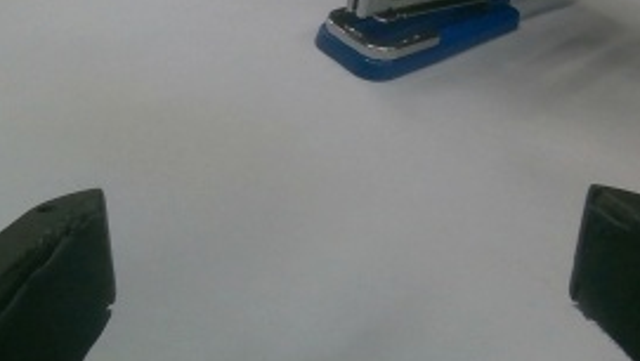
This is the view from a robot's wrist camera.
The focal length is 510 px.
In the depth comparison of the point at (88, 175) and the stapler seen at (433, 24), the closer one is the point at (88, 175).
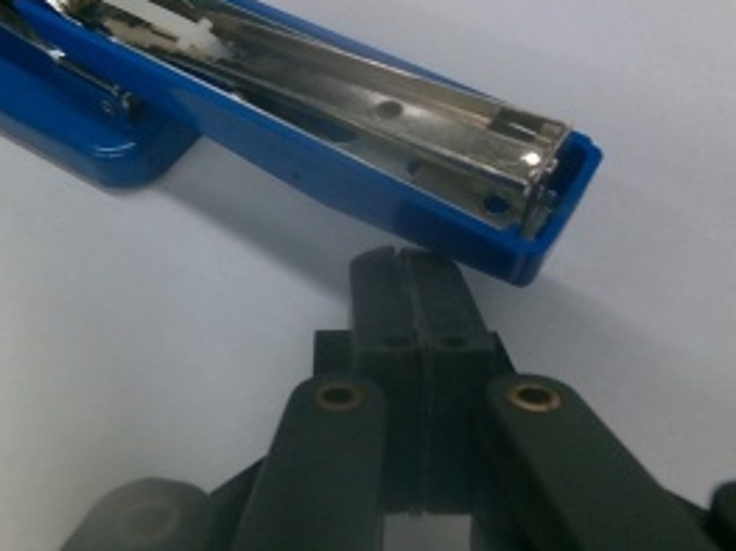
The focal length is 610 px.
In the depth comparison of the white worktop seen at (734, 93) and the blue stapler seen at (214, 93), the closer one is the blue stapler.
